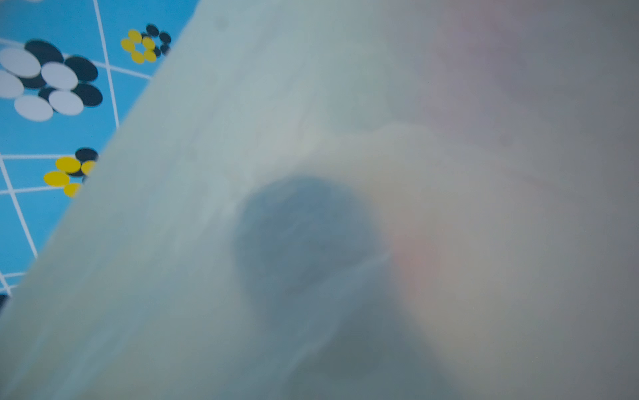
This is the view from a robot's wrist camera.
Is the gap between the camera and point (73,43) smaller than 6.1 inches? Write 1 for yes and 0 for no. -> 0
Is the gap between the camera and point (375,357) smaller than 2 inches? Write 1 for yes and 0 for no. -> 0
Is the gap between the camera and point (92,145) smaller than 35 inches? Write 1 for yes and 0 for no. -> 1
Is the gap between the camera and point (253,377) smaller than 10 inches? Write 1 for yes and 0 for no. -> 1
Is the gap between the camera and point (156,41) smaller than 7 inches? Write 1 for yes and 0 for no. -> 0
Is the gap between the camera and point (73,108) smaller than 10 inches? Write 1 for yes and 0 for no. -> 0
